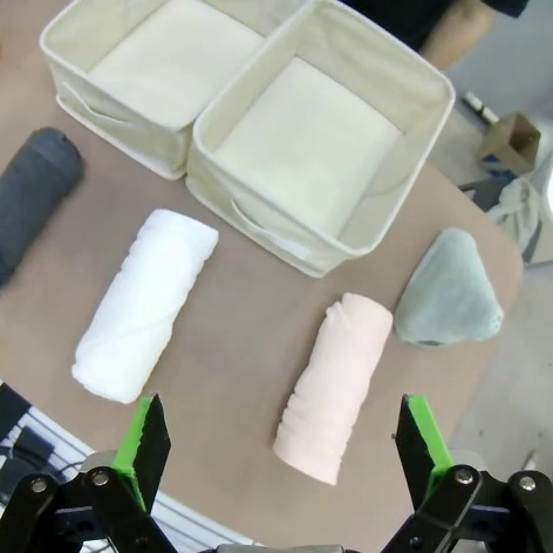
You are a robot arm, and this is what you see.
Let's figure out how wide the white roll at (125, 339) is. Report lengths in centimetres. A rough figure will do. Close to 8 centimetres.
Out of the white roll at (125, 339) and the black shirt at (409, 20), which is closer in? It's the white roll.
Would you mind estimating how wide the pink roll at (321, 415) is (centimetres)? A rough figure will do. Roughly 8 centimetres.
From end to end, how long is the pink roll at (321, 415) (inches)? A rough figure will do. 9 inches end to end.
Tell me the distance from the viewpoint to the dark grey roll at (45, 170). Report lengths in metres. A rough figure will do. It's about 0.41 metres away.
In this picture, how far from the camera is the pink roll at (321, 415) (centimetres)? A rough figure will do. Approximately 48 centimetres.
